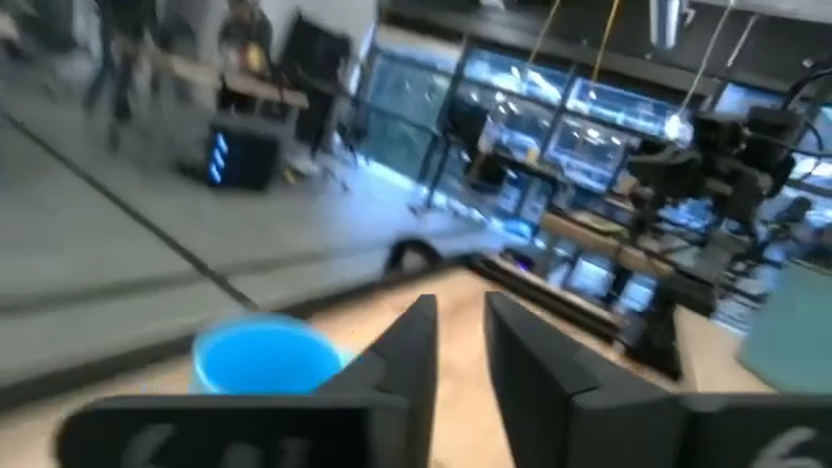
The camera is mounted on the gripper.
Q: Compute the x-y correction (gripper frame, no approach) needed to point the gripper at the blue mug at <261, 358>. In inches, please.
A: 4.7 in left / 4.7 in down
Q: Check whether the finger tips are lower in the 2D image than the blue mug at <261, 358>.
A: No
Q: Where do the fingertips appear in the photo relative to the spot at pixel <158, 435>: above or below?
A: Above
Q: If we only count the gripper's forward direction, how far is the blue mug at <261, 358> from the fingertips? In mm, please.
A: About 143 mm
